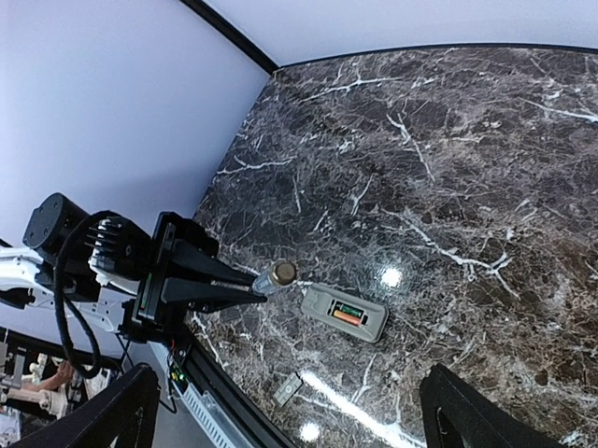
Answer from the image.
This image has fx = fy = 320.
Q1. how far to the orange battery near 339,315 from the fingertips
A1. 13.0 in.

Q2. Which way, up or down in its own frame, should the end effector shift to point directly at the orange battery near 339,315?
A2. Down.

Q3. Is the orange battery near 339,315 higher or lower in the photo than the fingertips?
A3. Higher.

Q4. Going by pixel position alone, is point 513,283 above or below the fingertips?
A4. Above.

